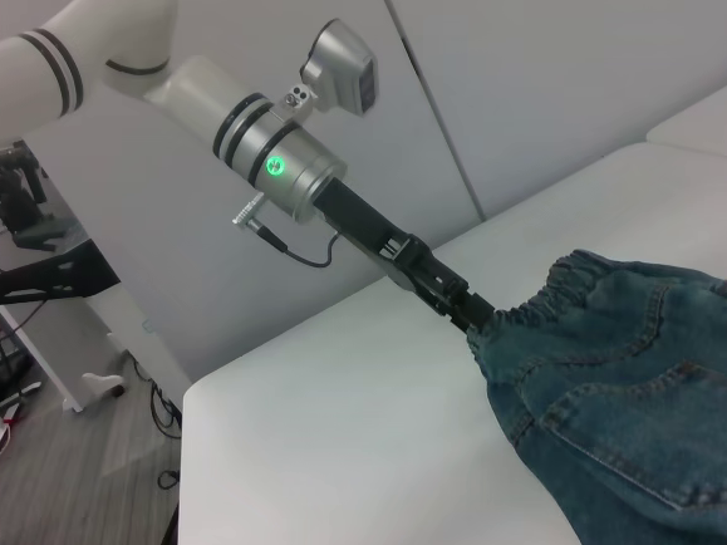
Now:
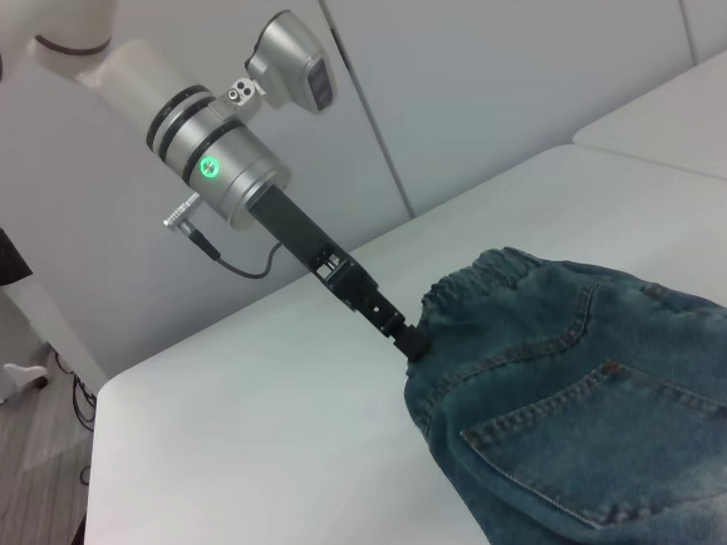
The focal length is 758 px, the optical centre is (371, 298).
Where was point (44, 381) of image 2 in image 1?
[121, 389]
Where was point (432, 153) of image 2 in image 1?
[502, 156]
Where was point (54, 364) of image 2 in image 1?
[132, 373]
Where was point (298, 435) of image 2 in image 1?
[379, 432]
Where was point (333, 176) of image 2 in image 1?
[404, 181]
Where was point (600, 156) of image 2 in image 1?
[675, 153]
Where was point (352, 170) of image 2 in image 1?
[422, 174]
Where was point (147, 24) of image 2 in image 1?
[227, 41]
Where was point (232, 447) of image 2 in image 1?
[316, 444]
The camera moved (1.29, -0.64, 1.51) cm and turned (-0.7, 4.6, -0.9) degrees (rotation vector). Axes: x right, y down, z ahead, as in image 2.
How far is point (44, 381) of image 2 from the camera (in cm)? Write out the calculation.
In image 1: (121, 389)
Lens distortion: small
Corrected for the turn = (121, 389) rotated by (0.7, -4.6, 0.9) degrees = (51, 378)
Shift in x = 51 - 44 = 7 px, too small to triangulate
Depth ≈ 310.4 cm
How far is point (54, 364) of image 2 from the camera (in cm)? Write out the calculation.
In image 1: (132, 373)
Lens distortion: small
Corrected for the turn = (132, 373) rotated by (0.7, -4.6, 0.9) degrees = (62, 361)
Shift in x = 62 - 54 = 8 px, too small to triangulate
Depth ≈ 320.7 cm
